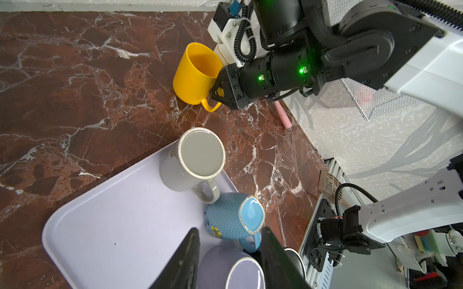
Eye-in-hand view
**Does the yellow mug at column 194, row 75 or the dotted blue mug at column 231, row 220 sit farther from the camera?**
The yellow mug is more distant.

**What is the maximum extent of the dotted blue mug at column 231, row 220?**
close to 115 millimetres

